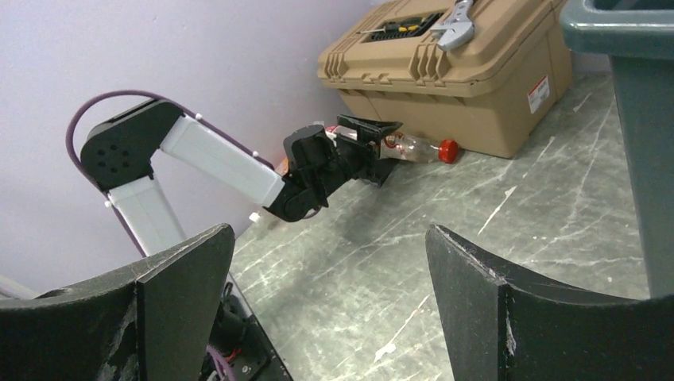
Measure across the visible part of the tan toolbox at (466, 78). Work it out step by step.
Physical size ≈ 46.6 cm
Opposite edges: (320, 78), (571, 78)
Apparent size = 571 - 320 = 251 px
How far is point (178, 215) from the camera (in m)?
0.788
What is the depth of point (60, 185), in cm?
65.9
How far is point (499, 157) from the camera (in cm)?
57.9
